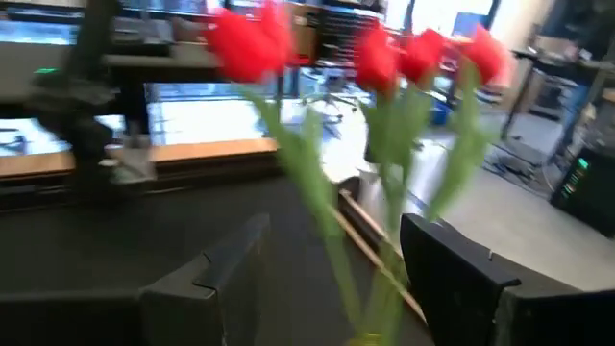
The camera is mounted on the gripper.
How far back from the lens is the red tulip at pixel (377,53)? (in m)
0.190 m
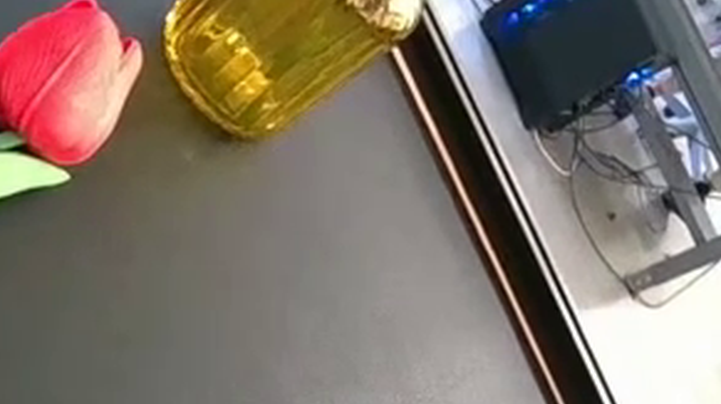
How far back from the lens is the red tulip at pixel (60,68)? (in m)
0.207 m
